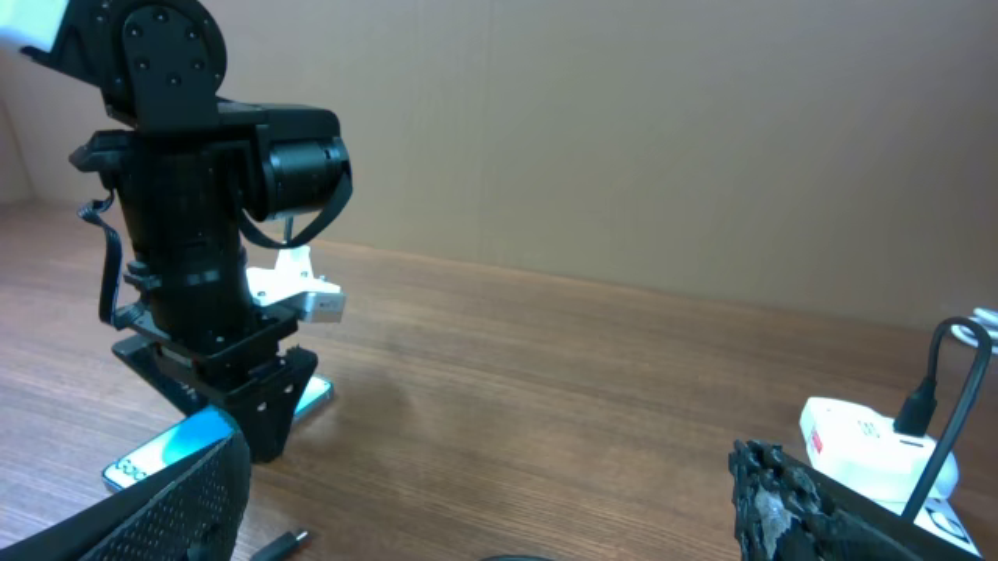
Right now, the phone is 0.34 m from the gripper tips.
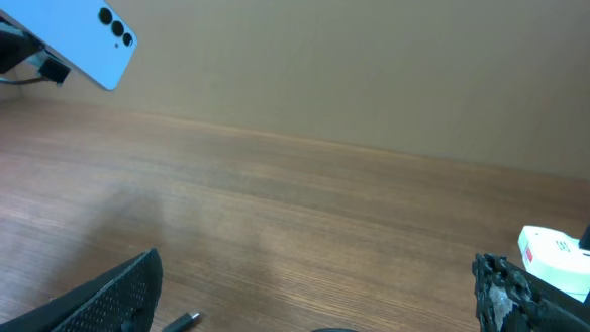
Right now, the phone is 0.31 m from the gripper tips.
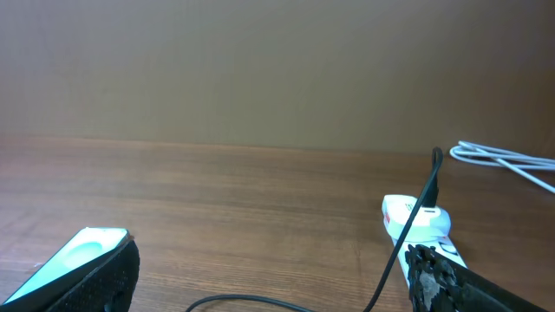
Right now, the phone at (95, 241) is 0.35 m from the gripper tips.
